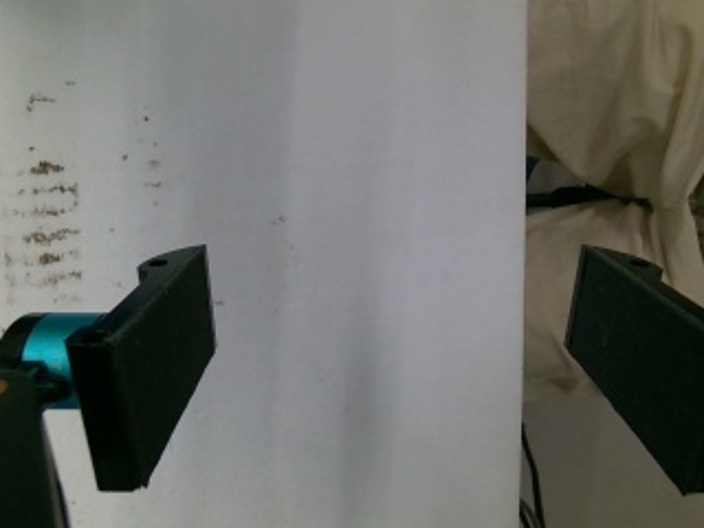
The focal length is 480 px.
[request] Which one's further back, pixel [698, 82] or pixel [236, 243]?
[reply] pixel [698, 82]
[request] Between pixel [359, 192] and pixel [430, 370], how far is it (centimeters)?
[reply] ~9.6 centimeters
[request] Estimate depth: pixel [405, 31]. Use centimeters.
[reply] ~22.9 centimeters
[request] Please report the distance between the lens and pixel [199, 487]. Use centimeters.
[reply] ~24.7 centimeters
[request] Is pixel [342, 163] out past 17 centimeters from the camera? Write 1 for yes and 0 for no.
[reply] 1
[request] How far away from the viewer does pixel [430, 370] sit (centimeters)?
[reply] ~24.2 centimeters
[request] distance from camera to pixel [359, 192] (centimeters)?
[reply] ~23.5 centimeters
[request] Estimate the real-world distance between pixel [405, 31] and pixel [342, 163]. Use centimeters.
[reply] ~7.0 centimeters
